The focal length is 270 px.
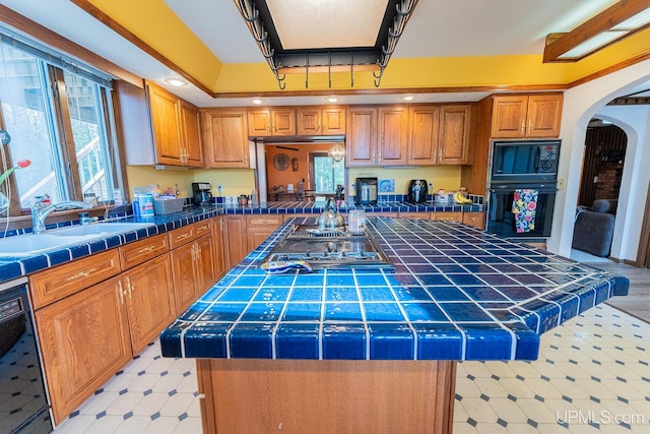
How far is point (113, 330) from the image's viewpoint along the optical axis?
1.67 m

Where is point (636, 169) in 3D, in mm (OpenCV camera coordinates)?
(4105, -629, 3562)

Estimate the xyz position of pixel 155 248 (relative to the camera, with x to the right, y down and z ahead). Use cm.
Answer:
(-127, 24, 203)

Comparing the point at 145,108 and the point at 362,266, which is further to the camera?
the point at 145,108

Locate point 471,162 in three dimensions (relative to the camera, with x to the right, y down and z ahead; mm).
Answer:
(1827, -683, 3363)

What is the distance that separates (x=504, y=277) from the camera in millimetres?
958

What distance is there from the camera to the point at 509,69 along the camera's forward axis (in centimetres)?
291

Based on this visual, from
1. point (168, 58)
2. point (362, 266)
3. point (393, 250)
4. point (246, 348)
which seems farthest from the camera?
point (168, 58)

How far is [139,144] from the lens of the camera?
2520 millimetres

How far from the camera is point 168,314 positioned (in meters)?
2.19

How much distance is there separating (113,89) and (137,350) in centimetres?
223

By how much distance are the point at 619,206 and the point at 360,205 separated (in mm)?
3671

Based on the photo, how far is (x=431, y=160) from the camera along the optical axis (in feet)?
11.2

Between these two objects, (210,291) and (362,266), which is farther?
(362,266)

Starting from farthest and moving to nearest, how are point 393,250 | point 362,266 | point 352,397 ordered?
point 393,250 > point 362,266 > point 352,397

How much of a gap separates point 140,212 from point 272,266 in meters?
2.10

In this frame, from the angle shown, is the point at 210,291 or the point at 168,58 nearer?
the point at 210,291

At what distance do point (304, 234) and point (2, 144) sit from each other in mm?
1878

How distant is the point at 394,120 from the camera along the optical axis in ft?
11.0

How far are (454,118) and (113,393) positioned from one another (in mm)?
4043

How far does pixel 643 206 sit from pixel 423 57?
3.56m

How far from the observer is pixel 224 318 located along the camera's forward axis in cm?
70

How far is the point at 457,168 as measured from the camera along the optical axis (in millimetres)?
3711
